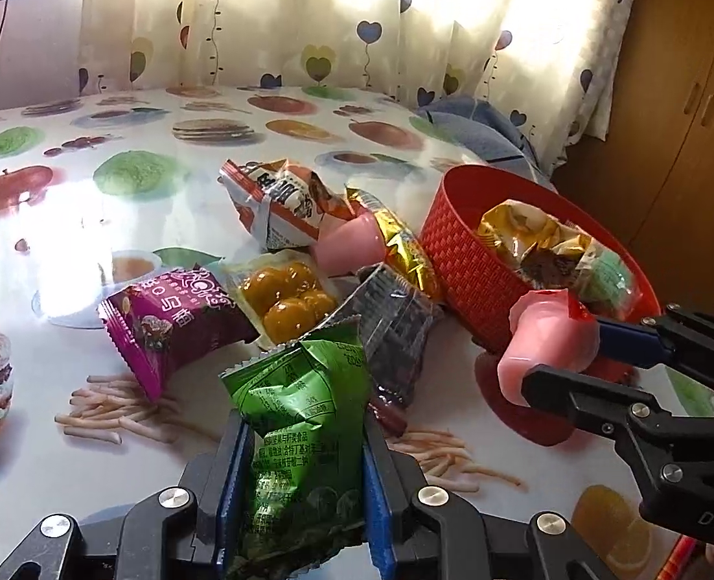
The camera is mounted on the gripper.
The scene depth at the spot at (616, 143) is 86.2 cm.
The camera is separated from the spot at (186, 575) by 5.5 cm.
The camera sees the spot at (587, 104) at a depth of 85.5 cm.
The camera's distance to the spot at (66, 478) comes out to 11.7 cm.
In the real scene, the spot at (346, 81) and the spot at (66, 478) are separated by 74.9 cm, point to point.
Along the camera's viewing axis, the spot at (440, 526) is 6.6 cm out.
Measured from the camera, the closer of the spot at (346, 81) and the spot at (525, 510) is the spot at (525, 510).
